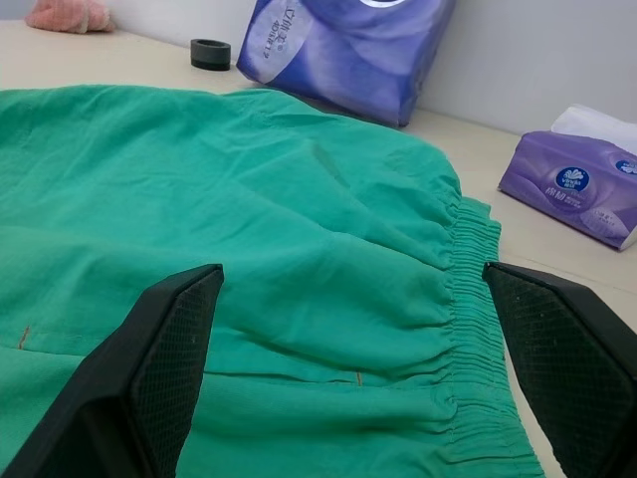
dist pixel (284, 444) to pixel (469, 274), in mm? 136
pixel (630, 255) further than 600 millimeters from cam Nope.
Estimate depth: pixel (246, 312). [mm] 160
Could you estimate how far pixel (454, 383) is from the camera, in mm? 165
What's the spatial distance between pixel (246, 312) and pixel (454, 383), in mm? 93
